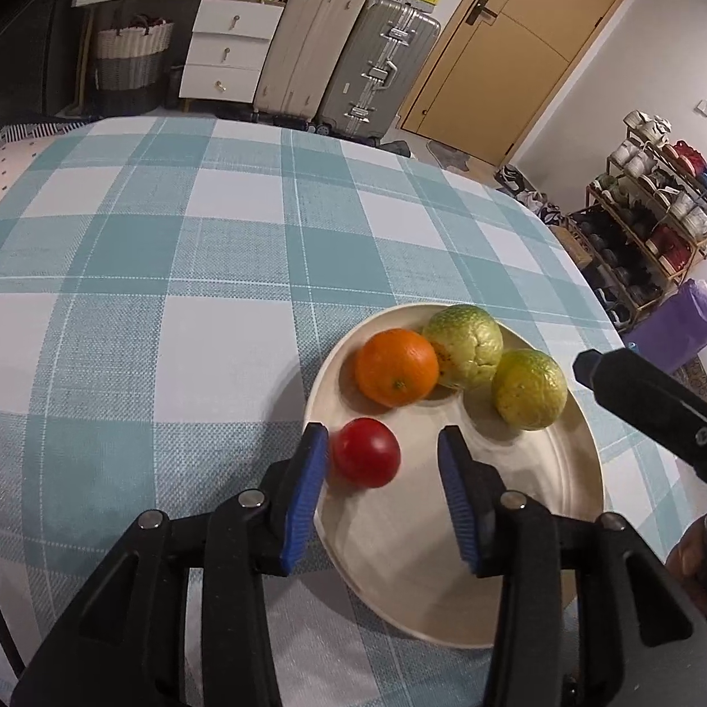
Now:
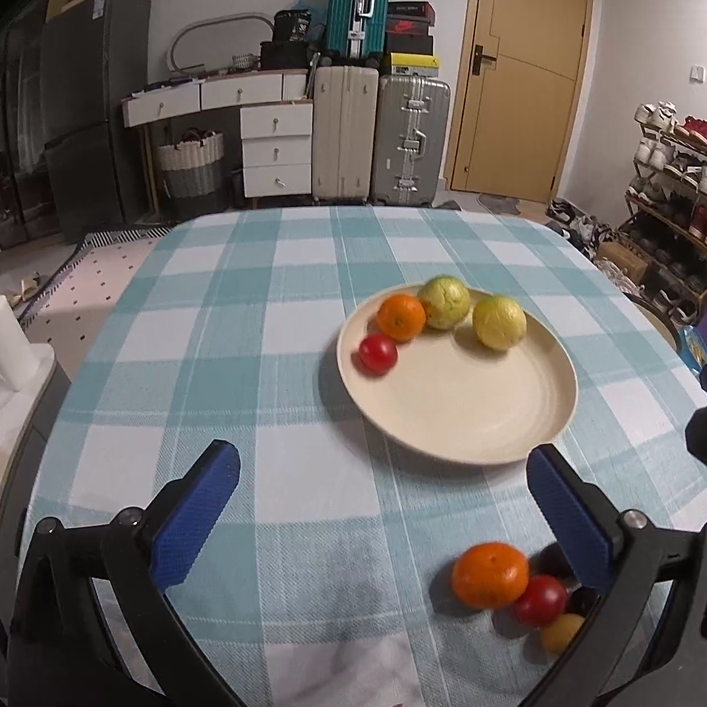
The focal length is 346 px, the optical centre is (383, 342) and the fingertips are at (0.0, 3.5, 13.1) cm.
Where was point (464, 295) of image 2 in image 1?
[498, 352]
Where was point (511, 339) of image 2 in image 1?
[547, 422]
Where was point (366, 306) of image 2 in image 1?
[346, 342]
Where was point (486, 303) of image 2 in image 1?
[525, 367]
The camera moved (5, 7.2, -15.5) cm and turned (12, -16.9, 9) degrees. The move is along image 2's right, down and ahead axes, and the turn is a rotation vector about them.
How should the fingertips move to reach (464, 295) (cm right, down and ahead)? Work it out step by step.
Same point in image 1: (498, 352)
Lens distortion: small
Corrected for the turn = (498, 352) rotated by (-12, 16.9, -9) degrees = (639, 403)
Shift in x = 639 - 464 = 175 px
Pixels from centre = 639 - 383 = 256 px
Depth = (focal length * move right - pixels from centre * move ahead) / shift = (346 * 5 - 256 * (-15.5)) / 175 = (1730 - (-3968)) / 175 = 5698 / 175 = 32.6 cm
Right of the camera ≈ 7.9 cm
Down from the camera ≈ -4.5 cm
From the fingertips = (right, down, depth) - fingertips = (7.9, -4.5, 32.6) - (0.0, 3.5, 13.1) = (7.9, -8.0, 19.5) cm
If I closed now, would that point be between the fingertips? no
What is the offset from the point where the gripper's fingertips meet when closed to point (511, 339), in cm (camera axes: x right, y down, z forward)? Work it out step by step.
Same point in image 1: (547, 422)
Lens distortion: significant, but it mostly cancels in the depth
Corrected for the turn = (547, 422) rotated by (-12, 16.9, -9) degrees = (741, 488)
Shift in x = 741 - 511 = 230 px
Pixels from centre = 741 - 383 = 358 px
Depth = (focal length * move right - pixels from centre * move ahead) / shift = (346 * 5 - 358 * (-15.5)) / 230 = (1730 - (-5549)) / 230 = 7279 / 230 = 31.6 cm
Right of the camera ≈ 12.3 cm
Down from the camera ≈ -0.3 cm
From the fingertips = (right, down, depth) - fingertips = (12.3, -0.3, 31.6) - (0.0, 3.5, 13.1) = (12.3, -3.8, 18.5) cm
If I closed now, would that point be between the fingertips? no
